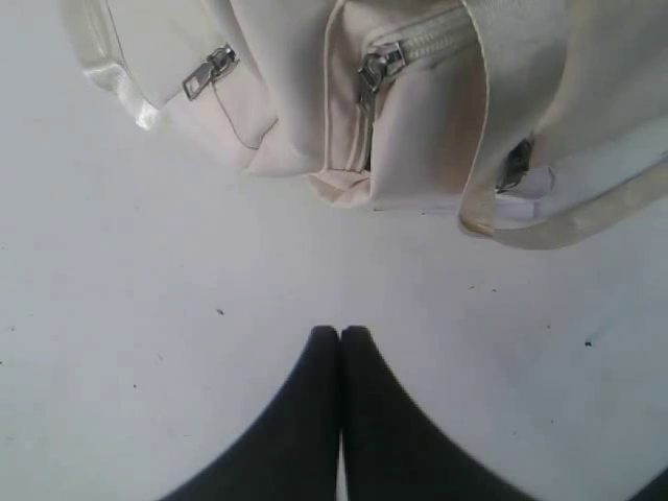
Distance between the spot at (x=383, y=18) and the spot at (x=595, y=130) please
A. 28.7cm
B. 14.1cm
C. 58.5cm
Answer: B
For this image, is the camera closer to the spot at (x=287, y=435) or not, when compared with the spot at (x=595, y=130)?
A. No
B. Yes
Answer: B
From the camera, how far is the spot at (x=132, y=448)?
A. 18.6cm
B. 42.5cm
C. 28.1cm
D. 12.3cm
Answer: C
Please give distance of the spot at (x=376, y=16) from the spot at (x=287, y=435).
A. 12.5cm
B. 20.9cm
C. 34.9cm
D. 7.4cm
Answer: A
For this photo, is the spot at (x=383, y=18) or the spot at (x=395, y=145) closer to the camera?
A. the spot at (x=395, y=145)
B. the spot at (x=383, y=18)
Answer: B
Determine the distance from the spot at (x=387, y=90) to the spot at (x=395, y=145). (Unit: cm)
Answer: 2.2cm
